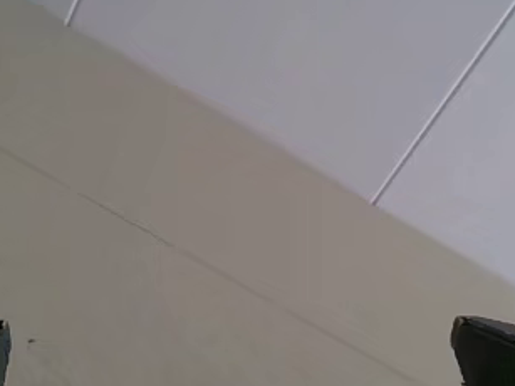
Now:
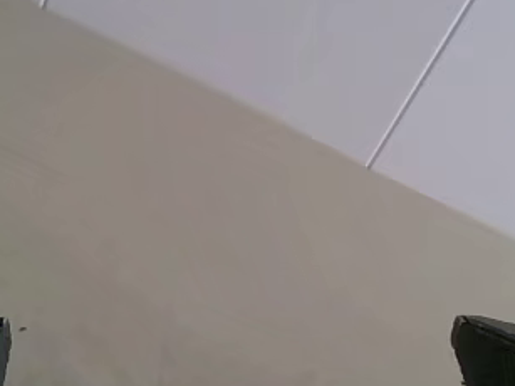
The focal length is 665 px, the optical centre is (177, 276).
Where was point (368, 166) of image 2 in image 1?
[373, 203]
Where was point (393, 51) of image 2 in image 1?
[408, 91]
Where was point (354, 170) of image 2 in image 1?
[361, 204]
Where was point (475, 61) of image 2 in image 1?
[487, 107]
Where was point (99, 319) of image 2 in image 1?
[104, 335]
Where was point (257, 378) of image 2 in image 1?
out of view
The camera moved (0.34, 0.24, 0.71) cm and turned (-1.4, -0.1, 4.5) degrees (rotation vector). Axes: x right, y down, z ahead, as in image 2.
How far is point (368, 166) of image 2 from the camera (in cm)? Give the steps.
Match in image 1: (373, 203)
Lens distortion: small
Corrected for the turn = (373, 203) rotated by (1.4, 0.1, -4.5) degrees = (368, 171)
Shift in y = 171 − 166 = 5 px, too small to triangulate
Depth ≈ 71.9 cm
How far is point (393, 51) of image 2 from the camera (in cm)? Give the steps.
Match in image 1: (408, 91)
Lens distortion: small
Corrected for the turn = (408, 91) rotated by (1.4, 0.1, -4.5) degrees = (395, 55)
Shift in y = 55 − 51 = 4 px, too small to triangulate
Depth ≈ 66.4 cm
